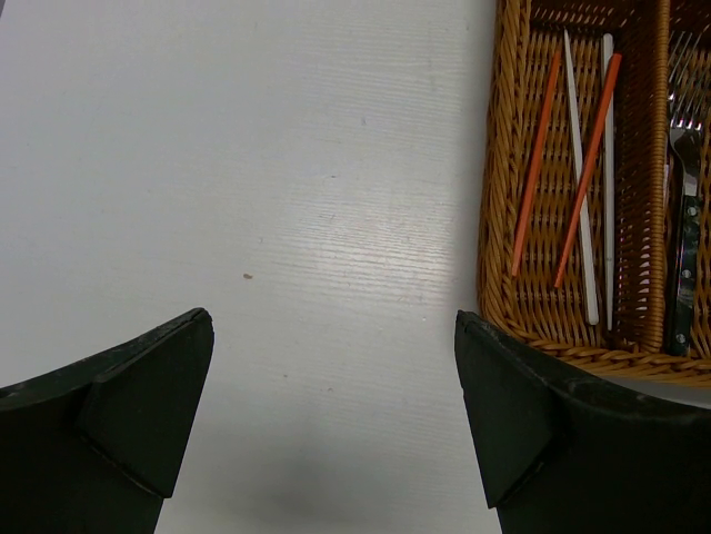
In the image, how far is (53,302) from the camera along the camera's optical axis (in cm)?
33.3

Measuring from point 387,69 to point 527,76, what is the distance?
10.9cm

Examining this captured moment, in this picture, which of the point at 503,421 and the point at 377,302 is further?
the point at 377,302

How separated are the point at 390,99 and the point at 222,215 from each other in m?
0.162

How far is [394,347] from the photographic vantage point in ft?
1.052

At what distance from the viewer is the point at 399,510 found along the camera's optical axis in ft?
0.999

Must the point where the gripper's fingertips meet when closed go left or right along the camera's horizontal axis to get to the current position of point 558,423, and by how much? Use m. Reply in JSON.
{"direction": "right", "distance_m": 0.042}

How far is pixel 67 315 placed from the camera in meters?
0.331

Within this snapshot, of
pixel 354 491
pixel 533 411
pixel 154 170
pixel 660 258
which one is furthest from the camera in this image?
pixel 154 170

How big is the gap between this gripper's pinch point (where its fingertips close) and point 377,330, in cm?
17.8

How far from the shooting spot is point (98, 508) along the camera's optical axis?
8.4 cm

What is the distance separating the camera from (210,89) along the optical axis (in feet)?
1.165

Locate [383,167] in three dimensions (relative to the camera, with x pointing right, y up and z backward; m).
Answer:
(0.029, 0.081, -0.341)

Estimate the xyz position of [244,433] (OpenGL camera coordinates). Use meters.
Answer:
(-0.074, -0.117, -0.315)

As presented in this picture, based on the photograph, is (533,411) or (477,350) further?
(477,350)

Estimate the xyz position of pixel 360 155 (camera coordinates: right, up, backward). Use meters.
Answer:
(0.011, 0.091, -0.343)

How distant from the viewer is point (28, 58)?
364mm

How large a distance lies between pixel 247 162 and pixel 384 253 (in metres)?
0.130

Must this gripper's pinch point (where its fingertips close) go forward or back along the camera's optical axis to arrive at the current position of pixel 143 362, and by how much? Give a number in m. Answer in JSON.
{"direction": "back", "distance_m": 0.049}

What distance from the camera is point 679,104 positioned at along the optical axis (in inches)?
12.96

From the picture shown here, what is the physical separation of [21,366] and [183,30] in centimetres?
29.7

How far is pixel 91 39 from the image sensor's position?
36.5 centimetres

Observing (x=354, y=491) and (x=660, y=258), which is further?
(x=354, y=491)

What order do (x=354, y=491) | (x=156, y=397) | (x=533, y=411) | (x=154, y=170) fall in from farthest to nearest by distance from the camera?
1. (x=154, y=170)
2. (x=354, y=491)
3. (x=156, y=397)
4. (x=533, y=411)

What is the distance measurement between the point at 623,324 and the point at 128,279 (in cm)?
36.3

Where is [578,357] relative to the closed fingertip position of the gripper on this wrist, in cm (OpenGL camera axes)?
(14.3, -3.5, -10.8)

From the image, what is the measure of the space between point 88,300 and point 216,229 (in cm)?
11.2
